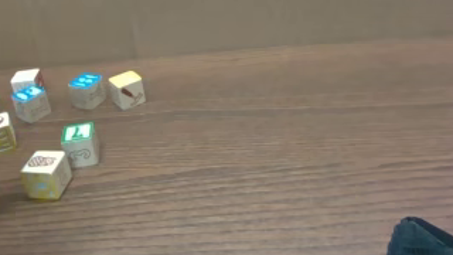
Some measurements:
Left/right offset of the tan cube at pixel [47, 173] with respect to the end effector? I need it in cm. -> Looks like 11 cm to the left.
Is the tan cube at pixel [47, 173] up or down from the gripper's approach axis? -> Go down.
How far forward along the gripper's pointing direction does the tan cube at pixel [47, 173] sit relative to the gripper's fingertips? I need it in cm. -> I'd say 24 cm.
